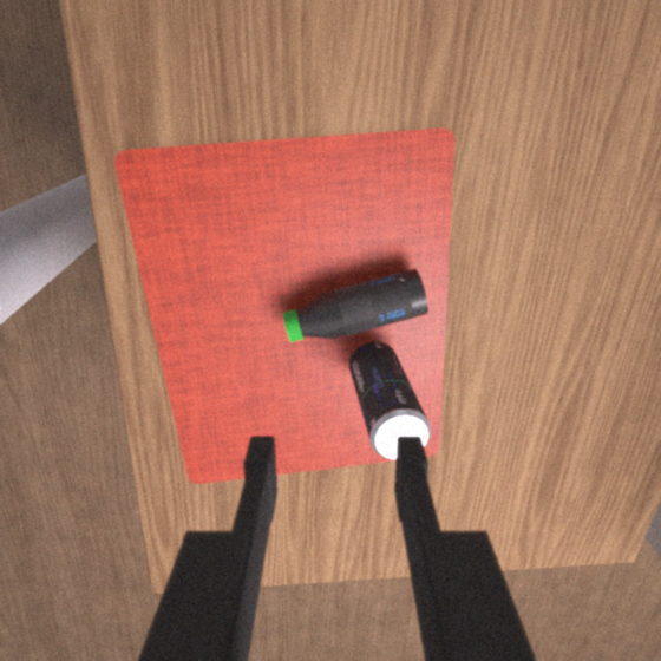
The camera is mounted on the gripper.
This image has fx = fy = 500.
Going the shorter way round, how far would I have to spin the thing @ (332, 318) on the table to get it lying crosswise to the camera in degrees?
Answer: 14
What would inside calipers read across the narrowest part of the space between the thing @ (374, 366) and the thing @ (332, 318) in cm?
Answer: 2.6
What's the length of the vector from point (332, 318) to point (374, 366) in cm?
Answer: 6.4
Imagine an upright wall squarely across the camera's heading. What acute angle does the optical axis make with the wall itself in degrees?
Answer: 26
